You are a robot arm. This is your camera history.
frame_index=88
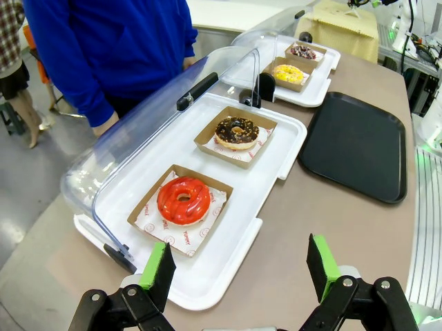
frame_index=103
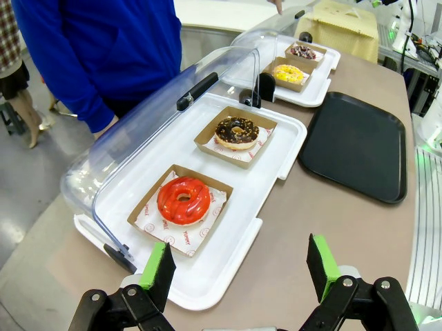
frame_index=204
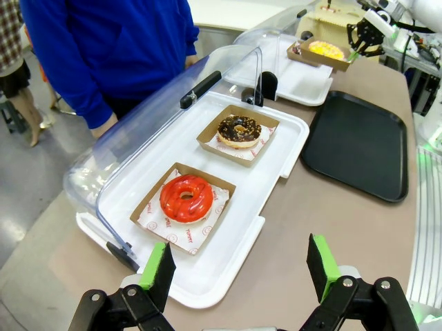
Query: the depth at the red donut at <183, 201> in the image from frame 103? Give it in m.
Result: 0.419
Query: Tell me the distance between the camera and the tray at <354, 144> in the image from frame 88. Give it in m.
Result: 0.542
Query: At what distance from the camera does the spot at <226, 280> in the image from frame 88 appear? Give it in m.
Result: 0.339
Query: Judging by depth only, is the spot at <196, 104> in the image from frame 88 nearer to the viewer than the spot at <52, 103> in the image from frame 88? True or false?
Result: True.
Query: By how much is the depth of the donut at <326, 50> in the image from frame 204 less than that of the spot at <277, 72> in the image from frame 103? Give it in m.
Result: 0.133
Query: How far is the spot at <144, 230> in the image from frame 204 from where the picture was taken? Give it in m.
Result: 0.401
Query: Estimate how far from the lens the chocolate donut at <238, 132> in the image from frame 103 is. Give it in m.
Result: 0.531
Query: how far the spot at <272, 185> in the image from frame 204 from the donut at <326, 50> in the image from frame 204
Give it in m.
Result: 0.392
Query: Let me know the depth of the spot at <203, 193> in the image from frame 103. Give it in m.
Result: 0.426
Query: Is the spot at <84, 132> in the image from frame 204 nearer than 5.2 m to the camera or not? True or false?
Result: True.
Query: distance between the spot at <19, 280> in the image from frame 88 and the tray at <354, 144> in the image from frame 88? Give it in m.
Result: 1.953
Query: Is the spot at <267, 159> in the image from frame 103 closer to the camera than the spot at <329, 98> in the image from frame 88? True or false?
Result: True.
